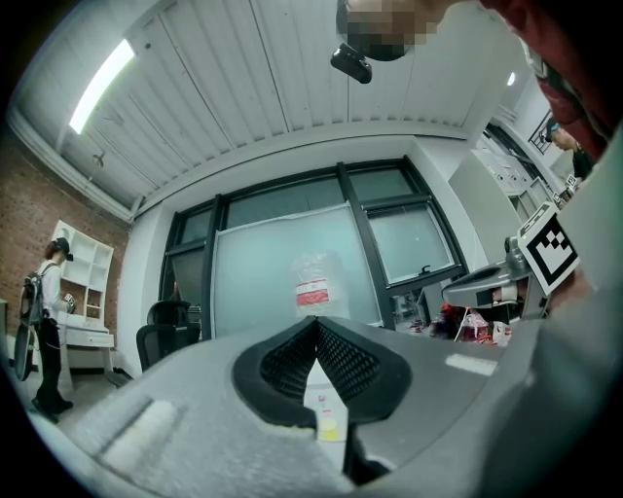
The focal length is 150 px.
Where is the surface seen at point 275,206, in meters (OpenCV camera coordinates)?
(-0.455, -0.487, 1.774)

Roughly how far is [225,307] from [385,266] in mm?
1610

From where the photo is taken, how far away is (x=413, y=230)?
1.327 m

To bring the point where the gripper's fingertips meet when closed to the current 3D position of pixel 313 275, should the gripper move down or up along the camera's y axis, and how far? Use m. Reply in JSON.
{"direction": "down", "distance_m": 0.083}

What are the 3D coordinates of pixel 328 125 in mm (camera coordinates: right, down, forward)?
(193, -1432, 1463)

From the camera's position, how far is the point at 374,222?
55.62 inches

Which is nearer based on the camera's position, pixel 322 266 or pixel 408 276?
pixel 322 266

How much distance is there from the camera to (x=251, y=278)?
1.379 m

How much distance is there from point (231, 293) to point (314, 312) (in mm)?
1143

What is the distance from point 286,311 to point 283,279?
29.5cm

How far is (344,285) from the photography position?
684 millimetres

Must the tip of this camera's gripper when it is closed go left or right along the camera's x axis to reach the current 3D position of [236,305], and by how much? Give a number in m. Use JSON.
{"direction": "left", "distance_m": 0.763}

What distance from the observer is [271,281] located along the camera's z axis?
4.414ft

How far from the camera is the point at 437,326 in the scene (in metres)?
1.125

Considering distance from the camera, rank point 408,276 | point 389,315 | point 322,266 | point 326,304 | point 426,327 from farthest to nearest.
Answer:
point 426,327
point 408,276
point 389,315
point 322,266
point 326,304

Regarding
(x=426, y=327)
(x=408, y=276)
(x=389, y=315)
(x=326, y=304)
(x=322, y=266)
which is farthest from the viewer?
(x=426, y=327)

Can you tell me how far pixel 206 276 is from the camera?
1.350 meters

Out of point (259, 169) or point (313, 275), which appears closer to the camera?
point (313, 275)

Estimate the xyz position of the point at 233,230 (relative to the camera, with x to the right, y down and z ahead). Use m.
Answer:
(-0.947, -0.185, 1.626)

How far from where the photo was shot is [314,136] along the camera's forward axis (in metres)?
1.448

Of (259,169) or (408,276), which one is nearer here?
(408,276)

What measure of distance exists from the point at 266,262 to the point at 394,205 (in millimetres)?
1435

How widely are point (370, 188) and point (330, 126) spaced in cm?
89.1

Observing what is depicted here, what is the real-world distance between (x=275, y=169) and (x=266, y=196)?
0.387 m

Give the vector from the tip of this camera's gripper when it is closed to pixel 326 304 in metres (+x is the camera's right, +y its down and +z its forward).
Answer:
(0.053, 0.204, 0.495)

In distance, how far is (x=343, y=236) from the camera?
1418mm

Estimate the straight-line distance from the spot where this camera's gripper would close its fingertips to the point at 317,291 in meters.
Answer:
0.534
